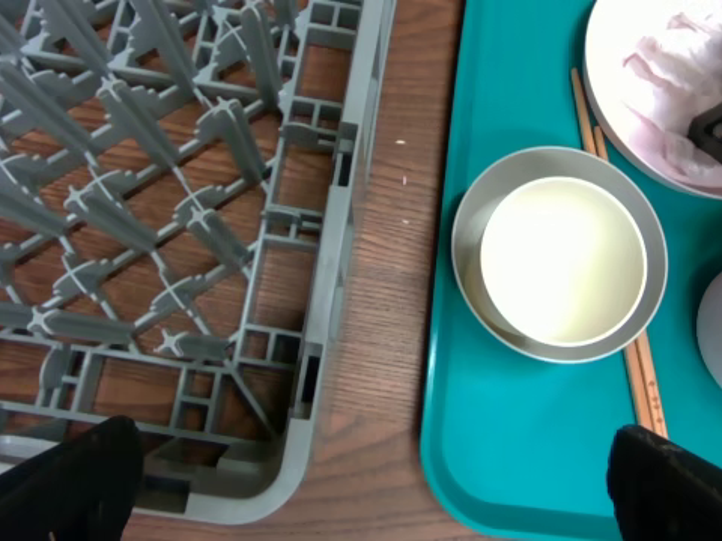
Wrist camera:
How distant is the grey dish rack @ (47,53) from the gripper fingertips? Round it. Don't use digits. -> Thirty-two centimetres
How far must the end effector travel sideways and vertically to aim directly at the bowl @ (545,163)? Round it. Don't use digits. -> Right: ten centimetres, up: one centimetre
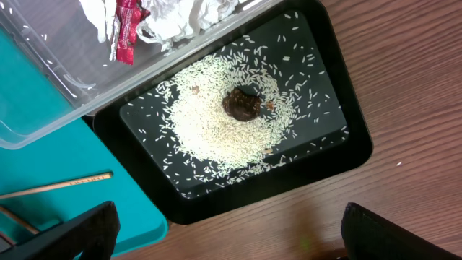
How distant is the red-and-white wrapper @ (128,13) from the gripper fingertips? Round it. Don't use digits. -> Twenty-one centimetres
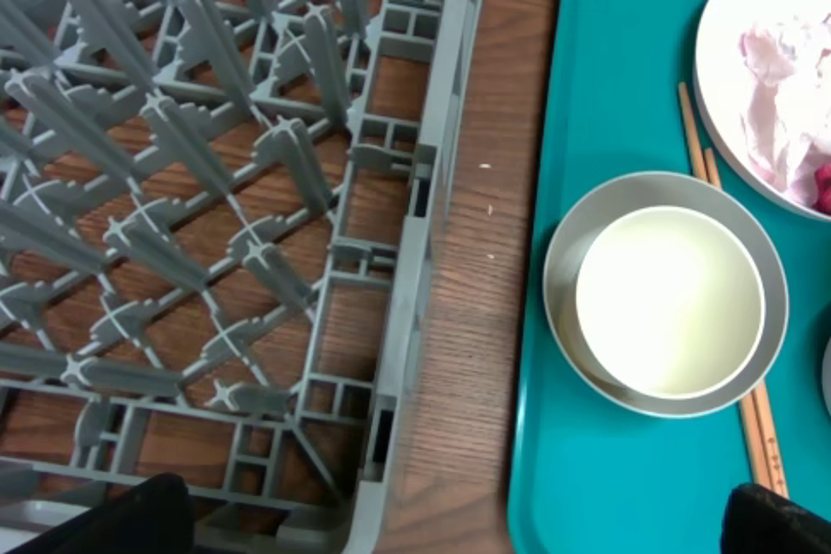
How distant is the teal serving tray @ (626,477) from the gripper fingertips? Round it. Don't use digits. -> Twenty-two centimetres
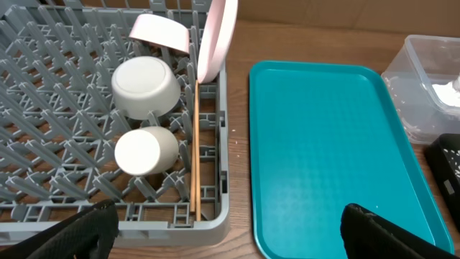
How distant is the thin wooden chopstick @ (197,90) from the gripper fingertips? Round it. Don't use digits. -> Thirty-five centimetres
